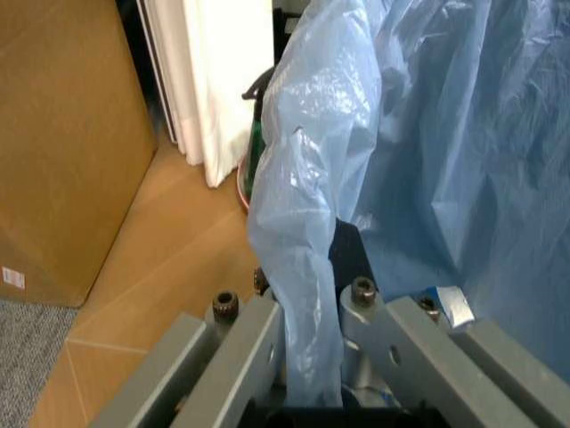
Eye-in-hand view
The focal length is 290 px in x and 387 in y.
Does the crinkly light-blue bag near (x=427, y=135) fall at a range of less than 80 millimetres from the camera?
No.

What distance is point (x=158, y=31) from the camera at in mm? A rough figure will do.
I'd estimate 517 millimetres.

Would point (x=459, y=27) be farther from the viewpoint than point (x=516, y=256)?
No.

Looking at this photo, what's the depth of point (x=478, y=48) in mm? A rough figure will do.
About 160 millimetres.

